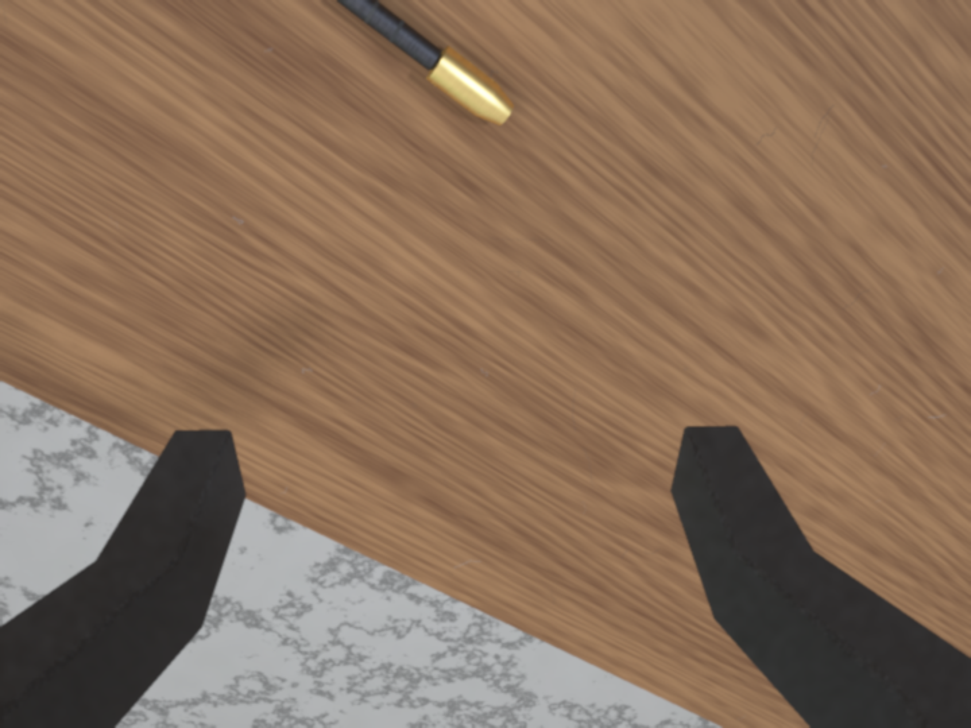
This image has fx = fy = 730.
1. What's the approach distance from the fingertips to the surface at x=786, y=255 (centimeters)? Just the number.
12.2
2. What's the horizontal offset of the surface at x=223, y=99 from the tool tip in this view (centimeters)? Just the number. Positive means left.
+6.6
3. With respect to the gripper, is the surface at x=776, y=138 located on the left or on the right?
right
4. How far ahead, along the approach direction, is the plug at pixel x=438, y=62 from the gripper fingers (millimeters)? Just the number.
115
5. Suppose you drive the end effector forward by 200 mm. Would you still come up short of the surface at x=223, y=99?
No
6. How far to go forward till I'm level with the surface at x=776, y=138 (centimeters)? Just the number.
12.2
